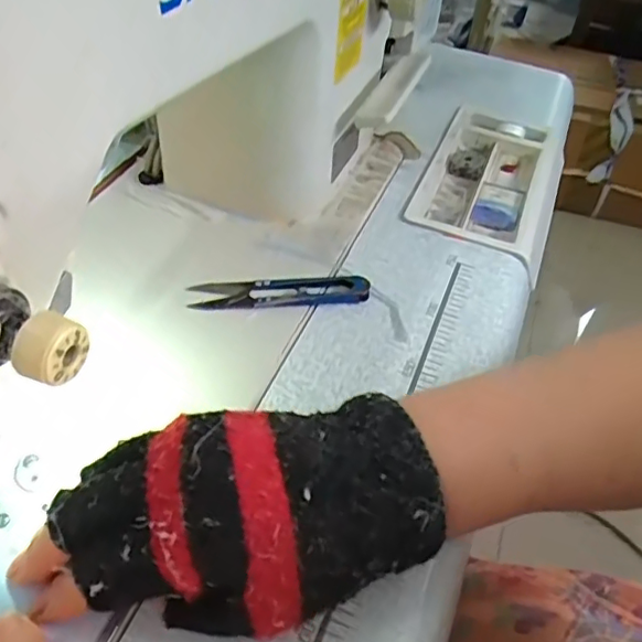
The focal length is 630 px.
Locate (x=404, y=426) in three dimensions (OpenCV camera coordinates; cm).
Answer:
(3.2, 4.1, 24.6)

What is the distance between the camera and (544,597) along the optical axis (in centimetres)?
42.3

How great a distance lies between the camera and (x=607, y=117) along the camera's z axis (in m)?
1.60

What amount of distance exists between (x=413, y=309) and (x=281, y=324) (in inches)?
3.16

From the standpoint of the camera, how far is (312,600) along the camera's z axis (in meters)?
0.22

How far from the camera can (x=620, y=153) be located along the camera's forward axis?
1557 mm

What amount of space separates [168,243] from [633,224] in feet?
5.37

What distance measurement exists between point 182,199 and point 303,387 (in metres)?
0.17

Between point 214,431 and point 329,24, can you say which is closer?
point 214,431

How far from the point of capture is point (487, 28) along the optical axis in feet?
5.05

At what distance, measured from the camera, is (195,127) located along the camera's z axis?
392 millimetres

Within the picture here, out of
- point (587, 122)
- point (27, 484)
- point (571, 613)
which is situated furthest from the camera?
point (587, 122)

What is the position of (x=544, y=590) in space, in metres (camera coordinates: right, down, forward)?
(0.151, 0.182, 0.425)

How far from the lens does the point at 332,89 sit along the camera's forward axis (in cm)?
37.4

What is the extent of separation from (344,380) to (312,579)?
0.445 ft

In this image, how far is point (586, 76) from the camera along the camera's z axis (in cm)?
167.6

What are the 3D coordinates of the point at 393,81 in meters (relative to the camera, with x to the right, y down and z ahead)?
(0.051, -0.170, 0.447)

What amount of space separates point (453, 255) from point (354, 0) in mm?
165

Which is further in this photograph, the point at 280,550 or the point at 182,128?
the point at 182,128

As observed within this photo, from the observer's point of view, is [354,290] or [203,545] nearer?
[203,545]

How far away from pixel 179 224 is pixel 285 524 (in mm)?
256

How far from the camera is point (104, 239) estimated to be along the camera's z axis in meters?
0.40

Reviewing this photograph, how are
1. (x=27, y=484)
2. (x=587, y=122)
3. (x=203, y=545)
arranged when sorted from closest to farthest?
(x=203, y=545), (x=27, y=484), (x=587, y=122)
